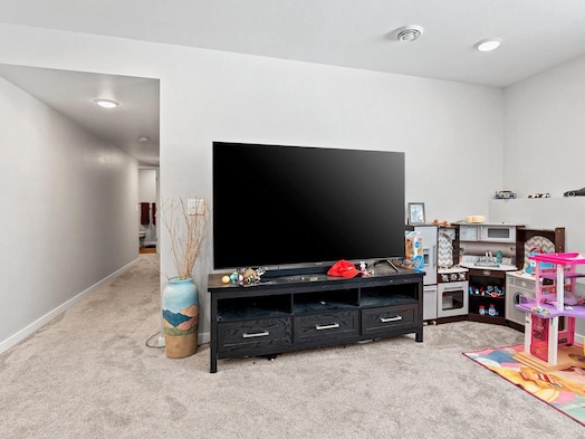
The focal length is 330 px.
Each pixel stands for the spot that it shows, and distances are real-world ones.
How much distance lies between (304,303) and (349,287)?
41cm

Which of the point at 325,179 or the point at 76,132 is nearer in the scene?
the point at 325,179

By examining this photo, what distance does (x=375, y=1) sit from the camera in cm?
215

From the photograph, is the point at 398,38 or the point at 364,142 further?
the point at 364,142

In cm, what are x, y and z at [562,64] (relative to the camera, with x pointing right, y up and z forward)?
(259, 149, 299)

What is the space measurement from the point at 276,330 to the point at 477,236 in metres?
2.32

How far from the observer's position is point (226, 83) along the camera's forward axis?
2.91 m

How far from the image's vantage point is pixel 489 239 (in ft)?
10.8

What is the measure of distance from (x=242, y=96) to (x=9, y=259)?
7.76 feet

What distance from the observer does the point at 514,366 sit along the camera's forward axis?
89.4 inches

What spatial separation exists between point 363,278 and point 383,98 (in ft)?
6.13

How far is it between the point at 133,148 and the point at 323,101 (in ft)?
13.4

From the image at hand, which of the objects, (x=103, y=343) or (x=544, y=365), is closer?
(x=544, y=365)

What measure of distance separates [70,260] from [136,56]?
258 cm

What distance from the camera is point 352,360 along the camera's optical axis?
8.08 feet

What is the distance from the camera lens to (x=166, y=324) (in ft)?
8.41

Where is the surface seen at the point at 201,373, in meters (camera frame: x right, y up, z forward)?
(-0.62, -1.07, 2.33)

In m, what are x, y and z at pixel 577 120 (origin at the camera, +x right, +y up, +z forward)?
(2.63, 0.92, 2.86)

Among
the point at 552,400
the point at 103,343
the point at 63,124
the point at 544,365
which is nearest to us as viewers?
the point at 552,400

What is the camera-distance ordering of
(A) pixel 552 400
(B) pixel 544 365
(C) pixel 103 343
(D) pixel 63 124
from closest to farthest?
(A) pixel 552 400 < (B) pixel 544 365 < (C) pixel 103 343 < (D) pixel 63 124

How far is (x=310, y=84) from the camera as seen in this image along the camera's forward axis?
10.2ft

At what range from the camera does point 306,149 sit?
8.86 ft

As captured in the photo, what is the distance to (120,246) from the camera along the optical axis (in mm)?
5987
